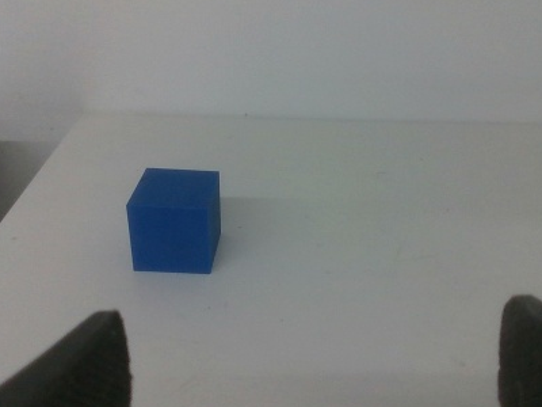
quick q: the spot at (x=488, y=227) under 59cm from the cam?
yes
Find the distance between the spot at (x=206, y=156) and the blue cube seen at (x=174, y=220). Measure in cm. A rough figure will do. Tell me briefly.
Best guess: 20cm.
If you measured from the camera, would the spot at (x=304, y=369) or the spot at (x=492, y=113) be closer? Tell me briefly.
the spot at (x=304, y=369)
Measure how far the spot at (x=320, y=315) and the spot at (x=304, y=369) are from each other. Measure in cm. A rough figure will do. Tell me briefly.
Close to 5cm.
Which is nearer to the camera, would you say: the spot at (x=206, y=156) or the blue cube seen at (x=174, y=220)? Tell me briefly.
Should be the blue cube seen at (x=174, y=220).
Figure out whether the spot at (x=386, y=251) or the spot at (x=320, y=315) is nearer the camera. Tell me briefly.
The spot at (x=320, y=315), by the look of it.
